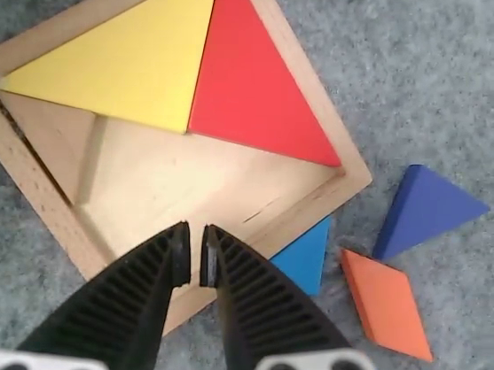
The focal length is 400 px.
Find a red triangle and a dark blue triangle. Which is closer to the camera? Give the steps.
Red triangle: at (254, 92), depth ≈ 16.2 cm
Dark blue triangle: at (423, 208), depth ≈ 18.6 cm
Depths: 16.2 < 18.6
Closer to the camera: red triangle
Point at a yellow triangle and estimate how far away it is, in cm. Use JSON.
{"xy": [126, 65], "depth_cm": 15.0}
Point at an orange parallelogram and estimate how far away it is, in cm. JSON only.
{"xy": [383, 299], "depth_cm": 18.1}
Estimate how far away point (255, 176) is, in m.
0.170
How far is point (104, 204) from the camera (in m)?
0.154
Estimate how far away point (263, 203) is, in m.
0.171
